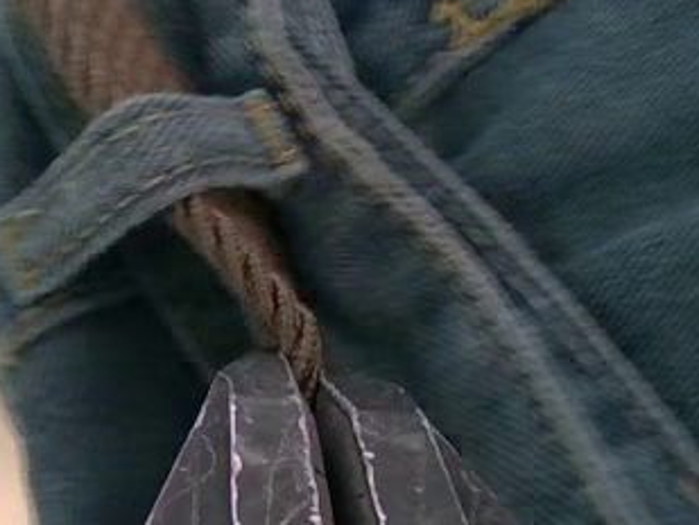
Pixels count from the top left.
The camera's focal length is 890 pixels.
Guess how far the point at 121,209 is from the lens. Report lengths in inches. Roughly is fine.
4
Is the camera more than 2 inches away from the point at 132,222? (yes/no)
yes
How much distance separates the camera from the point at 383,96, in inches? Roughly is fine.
5
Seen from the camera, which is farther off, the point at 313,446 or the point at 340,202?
point at 340,202
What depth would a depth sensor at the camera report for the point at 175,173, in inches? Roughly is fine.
4
